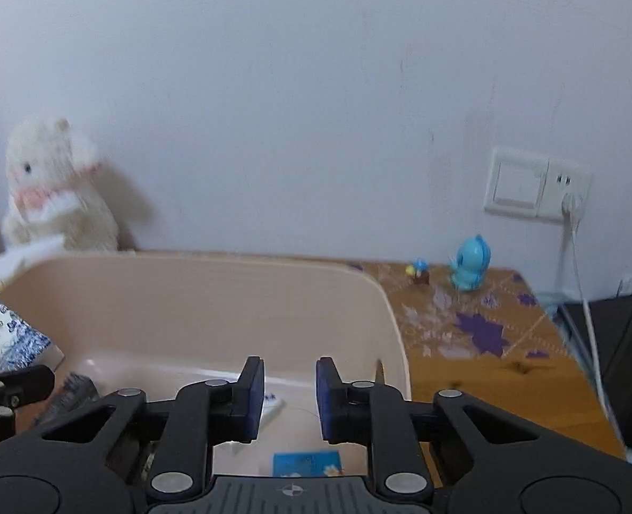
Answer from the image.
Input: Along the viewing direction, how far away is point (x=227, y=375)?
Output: ~33.9 cm
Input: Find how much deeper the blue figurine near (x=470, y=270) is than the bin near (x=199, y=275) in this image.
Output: ~18.9 cm
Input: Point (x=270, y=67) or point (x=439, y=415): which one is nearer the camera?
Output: point (x=439, y=415)
